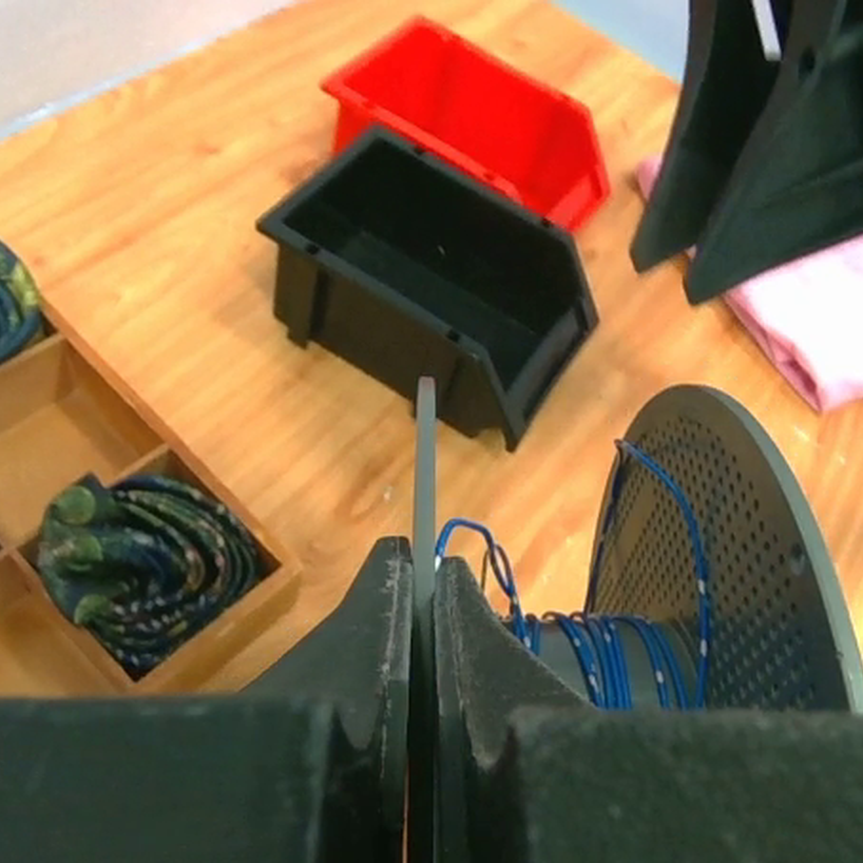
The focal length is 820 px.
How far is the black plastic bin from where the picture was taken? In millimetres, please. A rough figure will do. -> 545 mm
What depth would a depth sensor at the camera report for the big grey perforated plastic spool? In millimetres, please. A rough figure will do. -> 141 mm
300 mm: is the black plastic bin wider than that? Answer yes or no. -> no
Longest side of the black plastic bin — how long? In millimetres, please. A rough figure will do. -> 188 mm
